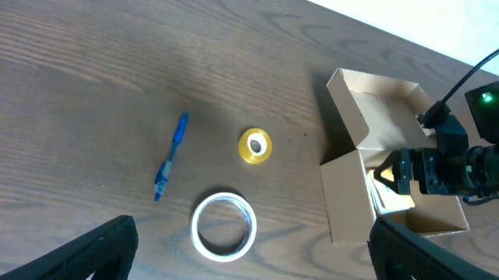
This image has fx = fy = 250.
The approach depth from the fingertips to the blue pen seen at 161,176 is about 22.4 cm.
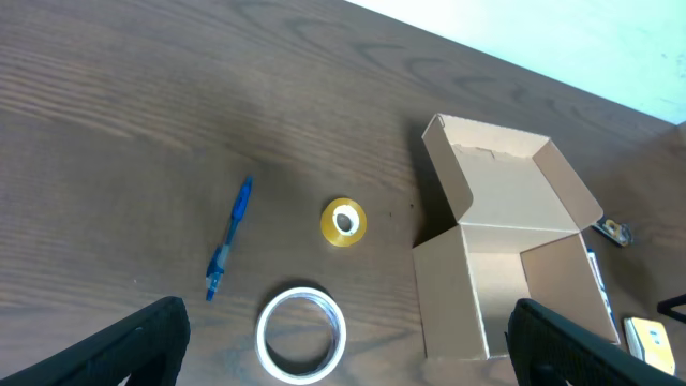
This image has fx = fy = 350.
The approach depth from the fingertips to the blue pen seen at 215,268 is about 21.3 cm.
